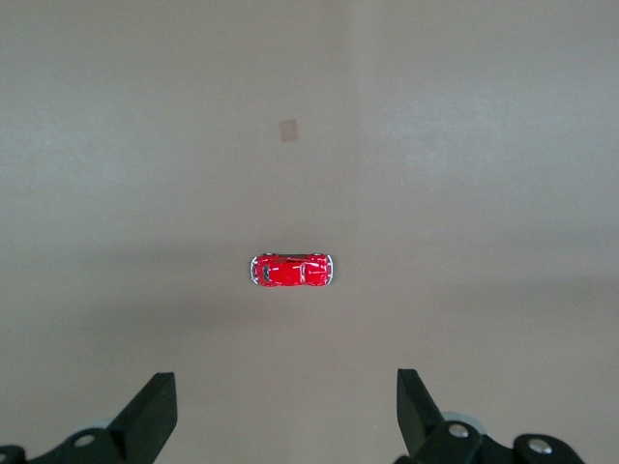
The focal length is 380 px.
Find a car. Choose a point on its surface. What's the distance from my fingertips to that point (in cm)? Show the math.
Where the fingertips would meet: pixel (288, 377), depth ~ 16.4 cm
Car: pixel (272, 270), depth ~ 52.4 cm
Ahead = object depth - fingertip depth = 52.4 - 16.4 = 36.0 cm
Right of the fingertips ~ -4.6 cm
Down from the fingertips ~ -1.5 cm
Straight-line distance = sqrt(ahead**2 + right**2 + down**2) = sqrt(36.0**2 + (-4.6)**2 + (-1.5)**2) = 36.3 cm
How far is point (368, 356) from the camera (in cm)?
57.3
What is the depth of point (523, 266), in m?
0.555
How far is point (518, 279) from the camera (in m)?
0.558
